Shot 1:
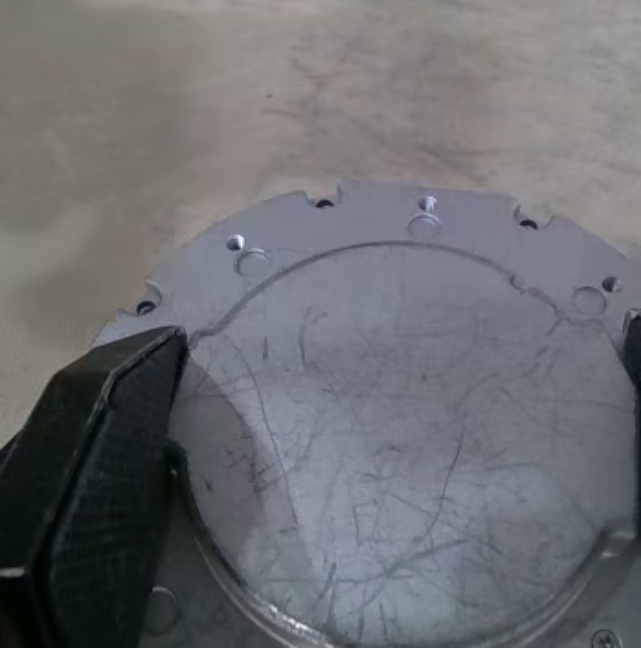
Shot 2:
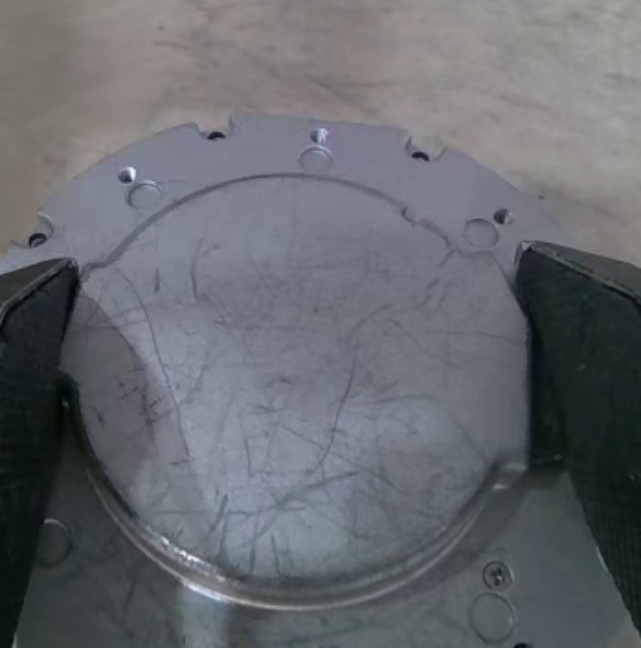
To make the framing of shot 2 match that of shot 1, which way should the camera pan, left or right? left
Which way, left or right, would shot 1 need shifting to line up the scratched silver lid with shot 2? left
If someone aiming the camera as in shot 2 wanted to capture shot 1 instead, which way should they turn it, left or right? left
